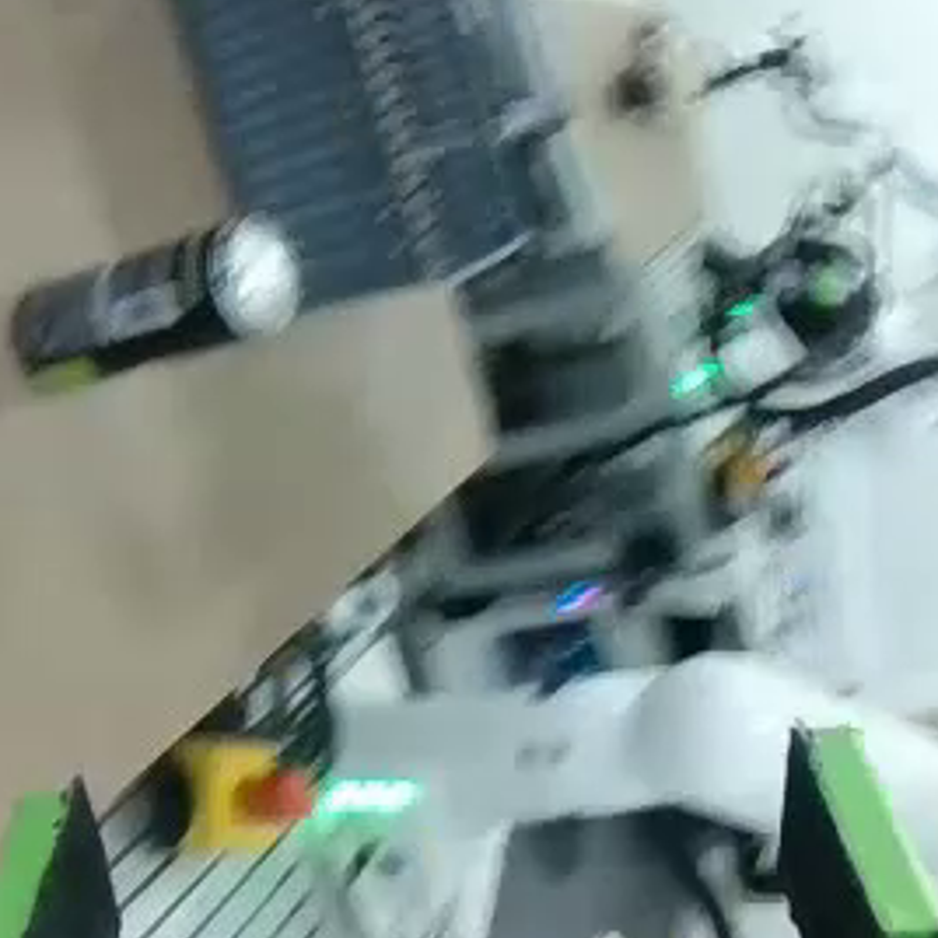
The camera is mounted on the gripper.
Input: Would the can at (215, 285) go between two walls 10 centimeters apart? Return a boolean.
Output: True
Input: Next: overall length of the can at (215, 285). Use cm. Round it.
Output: 15 centimeters
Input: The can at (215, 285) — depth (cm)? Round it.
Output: 57 centimeters
